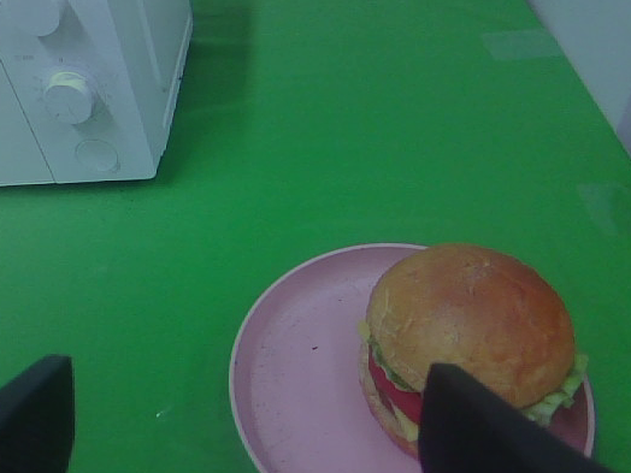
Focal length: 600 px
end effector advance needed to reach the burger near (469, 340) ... 13.5 cm.
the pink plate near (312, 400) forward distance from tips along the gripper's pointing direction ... 21.7 cm.
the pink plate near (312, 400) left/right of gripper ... Right.
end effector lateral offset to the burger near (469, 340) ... 10.0 cm right.
